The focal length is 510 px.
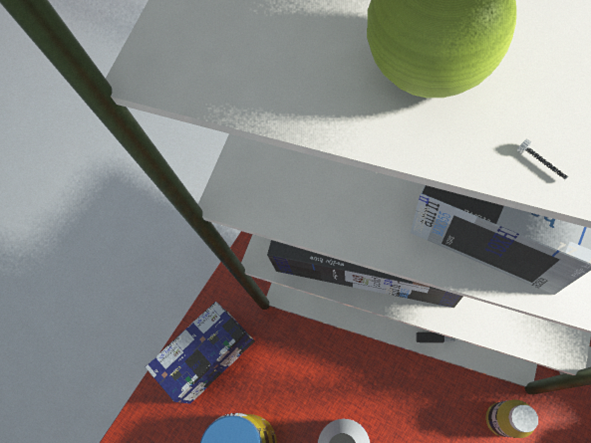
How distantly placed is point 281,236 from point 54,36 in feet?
0.760

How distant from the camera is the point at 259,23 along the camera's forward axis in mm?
294

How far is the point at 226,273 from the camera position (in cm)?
79.1

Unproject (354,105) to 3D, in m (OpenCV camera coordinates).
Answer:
(0.031, -0.060, 0.266)

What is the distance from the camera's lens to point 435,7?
210 mm

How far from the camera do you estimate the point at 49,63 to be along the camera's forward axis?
1951mm

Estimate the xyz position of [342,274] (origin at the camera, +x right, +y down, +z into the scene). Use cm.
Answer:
(5.0, 5.6, 53.6)

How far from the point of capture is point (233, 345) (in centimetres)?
68.3

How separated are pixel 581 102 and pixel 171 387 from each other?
58.4 centimetres

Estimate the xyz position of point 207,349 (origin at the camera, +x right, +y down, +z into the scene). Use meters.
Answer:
(-0.116, 0.171, 0.679)

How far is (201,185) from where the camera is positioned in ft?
5.529

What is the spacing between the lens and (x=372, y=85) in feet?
0.885

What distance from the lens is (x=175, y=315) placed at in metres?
1.531

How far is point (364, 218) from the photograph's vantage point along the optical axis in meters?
0.425
